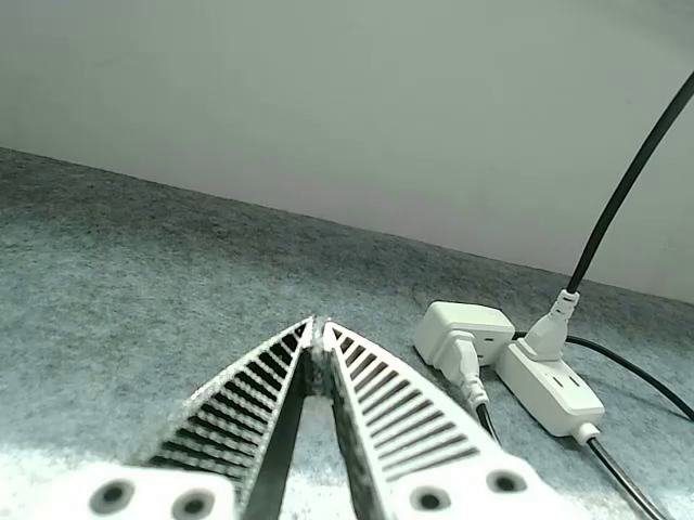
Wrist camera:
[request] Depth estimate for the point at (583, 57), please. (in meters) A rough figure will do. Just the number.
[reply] 0.35
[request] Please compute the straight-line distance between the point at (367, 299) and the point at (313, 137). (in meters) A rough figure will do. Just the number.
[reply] 0.13
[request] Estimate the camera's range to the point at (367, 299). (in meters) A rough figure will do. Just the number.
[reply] 0.29
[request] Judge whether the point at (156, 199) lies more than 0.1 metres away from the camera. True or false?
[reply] true
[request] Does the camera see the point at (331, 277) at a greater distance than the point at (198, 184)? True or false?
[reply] false
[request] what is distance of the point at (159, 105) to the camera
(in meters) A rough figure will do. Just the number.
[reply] 0.32
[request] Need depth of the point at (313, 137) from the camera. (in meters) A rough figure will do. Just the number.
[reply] 0.35
